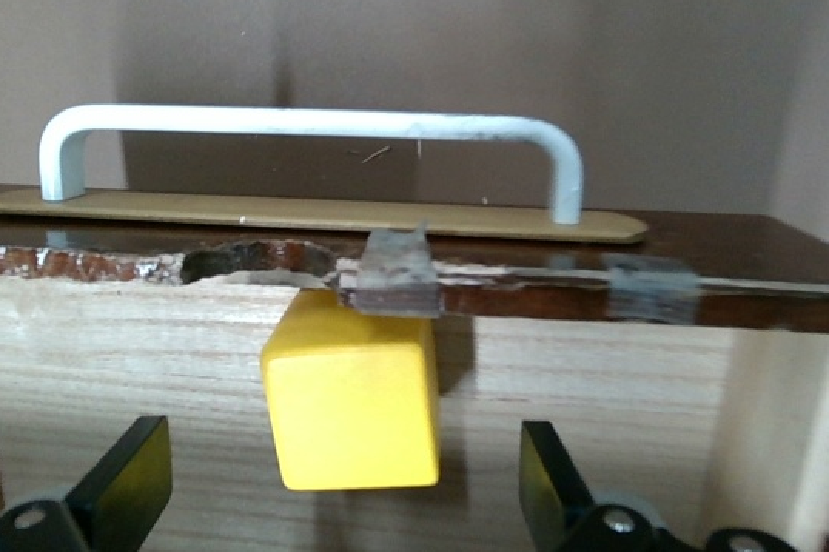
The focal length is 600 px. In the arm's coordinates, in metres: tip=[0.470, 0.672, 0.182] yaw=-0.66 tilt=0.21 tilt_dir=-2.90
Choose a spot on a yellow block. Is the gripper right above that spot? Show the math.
Yellow block: at (350, 383)
Going straight down, the gripper lands at: (365, 387)
Offset right in the image ≈ -0.004 m
Offset up in the image ≈ 0.002 m
Image right, in the arm's axes = (cos(yaw), sin(yaw)) = (cos(-0.66), sin(-0.66)) = (0.790, -0.613)
Image up, in the arm's axes = (-sin(yaw), cos(yaw)) = (0.613, 0.790)
Move = offset right × image right + offset up × image up = -0.004 × (0.790, -0.613) + 0.002 × (0.613, 0.790) = (-0.002, 0.004) m
Goal = tip + move = (0.470, 0.672) + (-0.002, 0.004) = (0.468, 0.676) m
Distance to move = √((-0.002)² + 0.004²) = 0.004 m
Lined up (within 0.02 m)? 0.004 < 0.02, so yes
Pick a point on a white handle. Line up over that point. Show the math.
White handle: at (63, 138)
Going straight down, the gripper lands at: (365, 387)
Offset right in the image ≈ -0.097 m
Offset up in the image ≈ 0.076 m
Image right, in the arm's axes = (cos(yaw), sin(yaw)) = (cos(-0.66), sin(-0.66)) = (0.790, -0.613)
Image up, in the arm's axes = (-sin(yaw), cos(yaw)) = (0.613, 0.790)
Move = offset right × image right + offset up × image up = -0.097 × (0.790, -0.613) + 0.076 × (0.613, 0.790) = (-0.030, 0.120) m
Goal = tip + move = (0.470, 0.672) + (-0.030, 0.120) = (0.440, 0.792) m
Distance to move = √((-0.030)² + 0.120²) = 0.124 m
Lined up before the move (within 0.02 m)? 0.124 ≥ 0.02, so no
